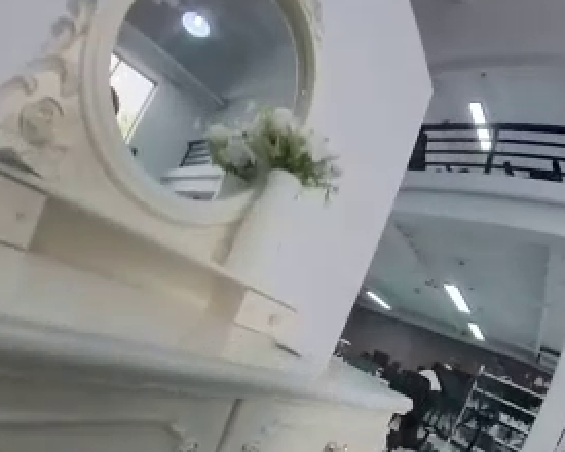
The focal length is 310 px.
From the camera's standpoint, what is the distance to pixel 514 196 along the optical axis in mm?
2342

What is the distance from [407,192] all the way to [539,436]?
239.1 cm

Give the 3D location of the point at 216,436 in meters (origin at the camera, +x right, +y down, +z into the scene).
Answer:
(-0.061, 0.186, 0.230)

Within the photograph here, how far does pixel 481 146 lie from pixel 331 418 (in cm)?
351.2

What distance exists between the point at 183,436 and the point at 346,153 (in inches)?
35.95

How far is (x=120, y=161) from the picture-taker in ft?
1.65

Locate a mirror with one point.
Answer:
(202, 62)

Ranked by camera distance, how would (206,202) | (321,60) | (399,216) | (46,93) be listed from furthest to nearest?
1. (399,216)
2. (321,60)
3. (206,202)
4. (46,93)

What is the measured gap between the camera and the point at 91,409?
15.6 cm

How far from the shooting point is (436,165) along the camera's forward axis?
3256mm

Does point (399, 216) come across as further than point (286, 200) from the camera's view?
Yes

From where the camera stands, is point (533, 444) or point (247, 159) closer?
point (247, 159)

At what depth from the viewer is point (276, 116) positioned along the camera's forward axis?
0.63m

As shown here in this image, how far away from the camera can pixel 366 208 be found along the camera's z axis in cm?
111.0

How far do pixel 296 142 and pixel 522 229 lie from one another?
97.15 inches

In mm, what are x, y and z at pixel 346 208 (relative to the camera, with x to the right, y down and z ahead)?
(199, -59, 1003)

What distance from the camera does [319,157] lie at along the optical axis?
660 millimetres

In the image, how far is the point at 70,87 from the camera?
0.45 m
